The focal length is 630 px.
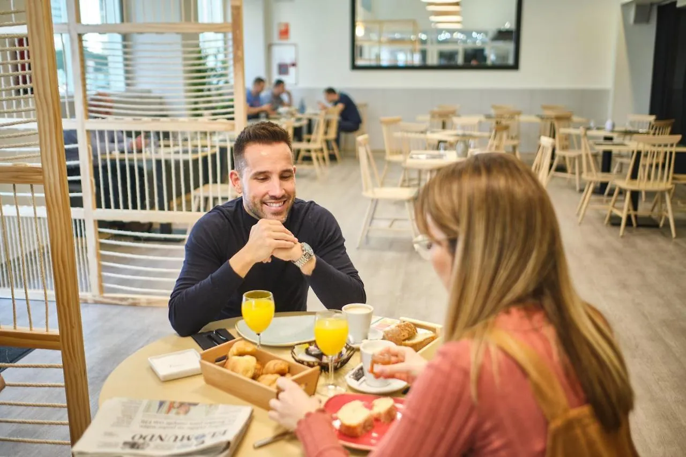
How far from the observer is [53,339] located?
1.79 meters

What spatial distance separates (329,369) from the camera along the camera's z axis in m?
1.48

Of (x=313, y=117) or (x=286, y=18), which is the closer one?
(x=313, y=117)

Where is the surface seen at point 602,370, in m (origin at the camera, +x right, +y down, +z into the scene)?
(0.40, 0.22, 0.98)

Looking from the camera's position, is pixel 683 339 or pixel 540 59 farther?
pixel 540 59

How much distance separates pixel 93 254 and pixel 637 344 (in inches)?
130

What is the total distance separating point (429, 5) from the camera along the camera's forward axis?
11.3 meters

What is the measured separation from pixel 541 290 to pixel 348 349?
647mm

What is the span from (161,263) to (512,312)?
4357 mm

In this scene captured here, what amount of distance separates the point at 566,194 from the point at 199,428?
7545 millimetres

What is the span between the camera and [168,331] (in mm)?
3656

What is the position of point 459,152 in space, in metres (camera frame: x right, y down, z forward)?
(1.36, -0.89, 7.34)

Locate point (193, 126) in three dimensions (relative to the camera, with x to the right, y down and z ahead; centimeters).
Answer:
(-86, -59, 364)

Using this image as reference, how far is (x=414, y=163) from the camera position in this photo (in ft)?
18.8

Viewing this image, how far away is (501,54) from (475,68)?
51cm

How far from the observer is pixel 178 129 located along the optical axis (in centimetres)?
368

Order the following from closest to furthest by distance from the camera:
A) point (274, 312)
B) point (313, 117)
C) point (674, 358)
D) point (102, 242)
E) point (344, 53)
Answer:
point (274, 312)
point (674, 358)
point (102, 242)
point (313, 117)
point (344, 53)

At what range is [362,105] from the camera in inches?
459

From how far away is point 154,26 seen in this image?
11.7 feet

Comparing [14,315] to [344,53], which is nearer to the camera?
[14,315]

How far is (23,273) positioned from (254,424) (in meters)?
1.11

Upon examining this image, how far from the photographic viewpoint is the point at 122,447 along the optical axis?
3.67 ft

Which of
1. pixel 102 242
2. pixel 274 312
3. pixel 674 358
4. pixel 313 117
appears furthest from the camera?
pixel 313 117
